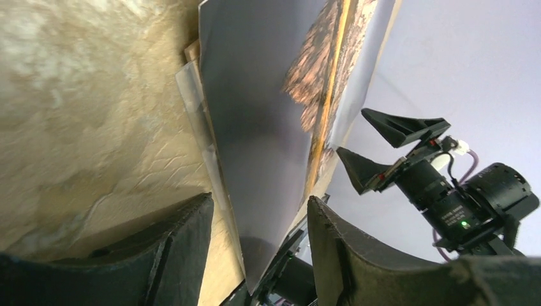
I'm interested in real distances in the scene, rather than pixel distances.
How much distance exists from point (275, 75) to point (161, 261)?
0.364 ft

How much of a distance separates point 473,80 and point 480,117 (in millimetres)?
75

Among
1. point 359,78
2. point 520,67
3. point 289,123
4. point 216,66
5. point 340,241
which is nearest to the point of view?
point 340,241

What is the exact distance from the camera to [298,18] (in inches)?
5.79

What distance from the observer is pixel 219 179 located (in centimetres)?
15.1

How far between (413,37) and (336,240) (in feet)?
2.044

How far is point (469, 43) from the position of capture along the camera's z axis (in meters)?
0.535

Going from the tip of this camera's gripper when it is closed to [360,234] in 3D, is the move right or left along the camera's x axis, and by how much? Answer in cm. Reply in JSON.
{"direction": "right", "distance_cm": 3.7}

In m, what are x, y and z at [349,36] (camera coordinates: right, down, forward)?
(0.069, -0.111, 0.253)

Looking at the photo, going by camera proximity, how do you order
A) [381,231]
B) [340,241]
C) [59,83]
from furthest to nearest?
[381,231] → [340,241] → [59,83]

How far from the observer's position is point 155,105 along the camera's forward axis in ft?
0.307

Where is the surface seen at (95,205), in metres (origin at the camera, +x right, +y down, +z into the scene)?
(-0.058, 0.016, 0.088)

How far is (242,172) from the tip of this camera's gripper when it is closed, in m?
0.026

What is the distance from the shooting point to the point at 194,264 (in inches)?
4.38

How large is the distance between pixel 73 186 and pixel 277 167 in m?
0.156

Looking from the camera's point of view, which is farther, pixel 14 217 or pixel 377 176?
pixel 377 176

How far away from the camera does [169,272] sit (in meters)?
0.084

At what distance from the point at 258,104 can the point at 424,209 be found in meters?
0.335

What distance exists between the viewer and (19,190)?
6.6 centimetres

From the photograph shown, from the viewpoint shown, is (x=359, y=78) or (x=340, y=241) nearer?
(x=340, y=241)

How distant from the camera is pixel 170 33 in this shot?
0.087m

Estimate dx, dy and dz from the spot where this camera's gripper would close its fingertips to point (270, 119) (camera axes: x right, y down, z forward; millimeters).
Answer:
(5, -46, 21)

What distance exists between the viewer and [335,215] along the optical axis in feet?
0.367

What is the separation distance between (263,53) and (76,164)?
0.091 meters

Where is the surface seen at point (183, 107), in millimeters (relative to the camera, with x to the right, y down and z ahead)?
(-35, -19, 106)

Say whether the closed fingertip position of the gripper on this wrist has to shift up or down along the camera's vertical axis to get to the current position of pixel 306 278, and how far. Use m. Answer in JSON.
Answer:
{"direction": "down", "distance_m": 0.152}
